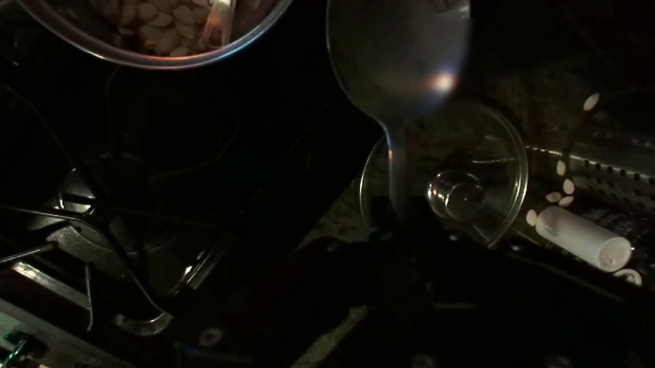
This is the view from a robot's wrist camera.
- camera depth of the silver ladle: 176 mm
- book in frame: No
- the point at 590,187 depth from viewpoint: 428 mm
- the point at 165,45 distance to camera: 280 mm
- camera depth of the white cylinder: 394 mm
